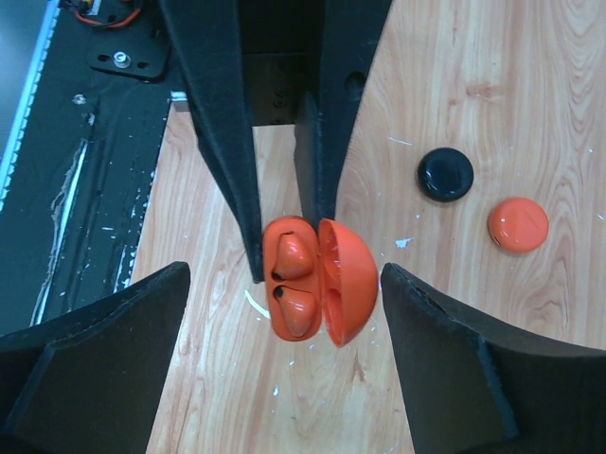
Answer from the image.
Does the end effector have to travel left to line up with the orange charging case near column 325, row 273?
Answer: No.
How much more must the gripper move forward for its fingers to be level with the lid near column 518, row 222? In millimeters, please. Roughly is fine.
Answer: 123
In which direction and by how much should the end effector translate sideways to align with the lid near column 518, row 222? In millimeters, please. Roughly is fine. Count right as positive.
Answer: 193
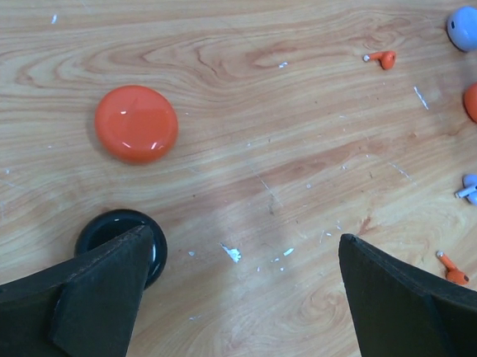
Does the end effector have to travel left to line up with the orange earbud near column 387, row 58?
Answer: No.
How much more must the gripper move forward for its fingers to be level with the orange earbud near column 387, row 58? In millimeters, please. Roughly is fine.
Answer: 215
